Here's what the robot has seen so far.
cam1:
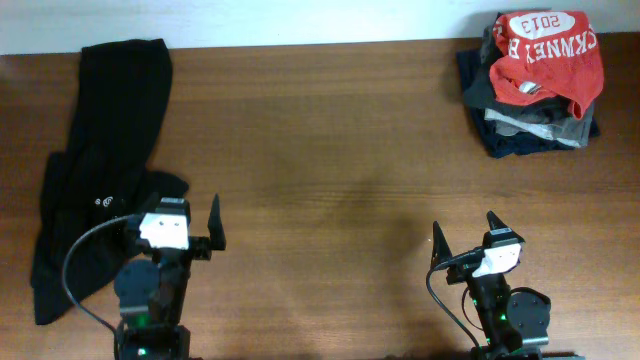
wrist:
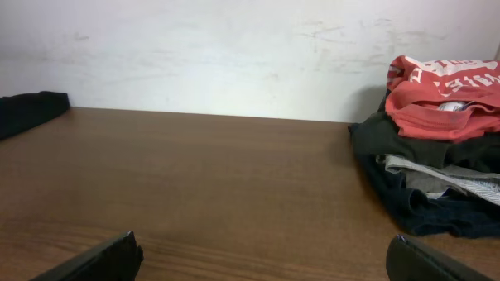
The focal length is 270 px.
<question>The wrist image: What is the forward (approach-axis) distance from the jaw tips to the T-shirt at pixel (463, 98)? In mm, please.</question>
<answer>Approx. 258mm.</answer>
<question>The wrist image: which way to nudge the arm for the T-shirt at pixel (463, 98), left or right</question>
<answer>Should be right.</answer>
